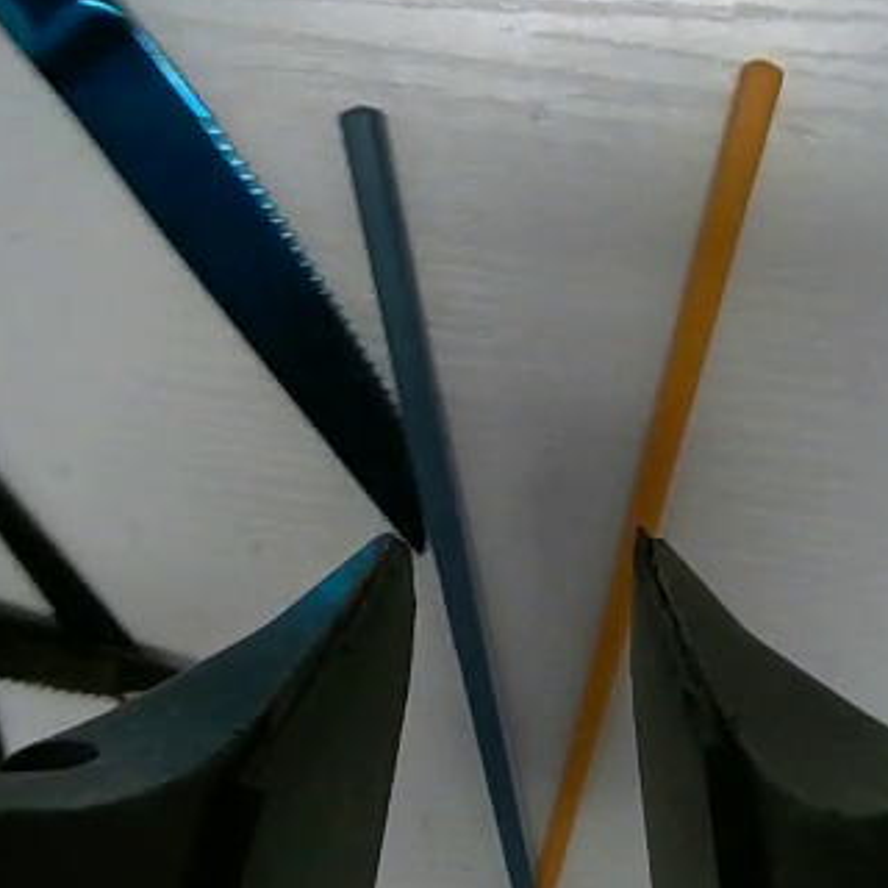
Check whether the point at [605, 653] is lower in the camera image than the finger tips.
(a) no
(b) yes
(b) yes
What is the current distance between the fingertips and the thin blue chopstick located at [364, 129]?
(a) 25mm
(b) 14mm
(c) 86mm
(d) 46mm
(c) 86mm
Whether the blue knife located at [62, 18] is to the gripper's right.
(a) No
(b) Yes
(a) No
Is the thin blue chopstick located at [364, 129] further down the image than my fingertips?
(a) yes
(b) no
(b) no
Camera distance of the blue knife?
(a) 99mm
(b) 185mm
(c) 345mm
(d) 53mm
(b) 185mm
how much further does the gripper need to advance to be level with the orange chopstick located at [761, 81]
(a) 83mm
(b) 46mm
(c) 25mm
(a) 83mm
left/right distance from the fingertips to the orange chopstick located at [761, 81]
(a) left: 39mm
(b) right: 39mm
(b) right: 39mm
